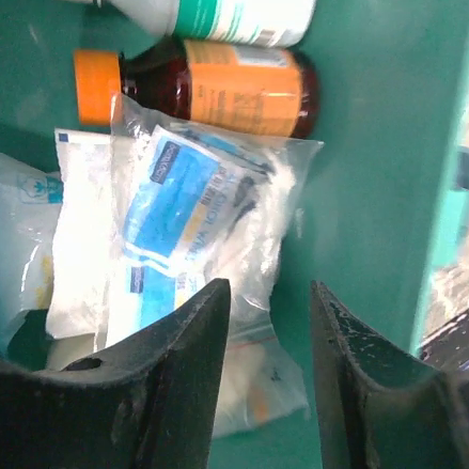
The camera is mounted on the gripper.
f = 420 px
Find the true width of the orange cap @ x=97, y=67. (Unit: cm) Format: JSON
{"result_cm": 1.5}
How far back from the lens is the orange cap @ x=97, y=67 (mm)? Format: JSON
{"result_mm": 155}
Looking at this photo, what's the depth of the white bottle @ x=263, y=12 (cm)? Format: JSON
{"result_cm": 16.5}
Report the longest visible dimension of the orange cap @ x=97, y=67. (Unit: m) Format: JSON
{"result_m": 0.027}
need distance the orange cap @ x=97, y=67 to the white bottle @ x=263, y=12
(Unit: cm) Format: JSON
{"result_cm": 6.7}
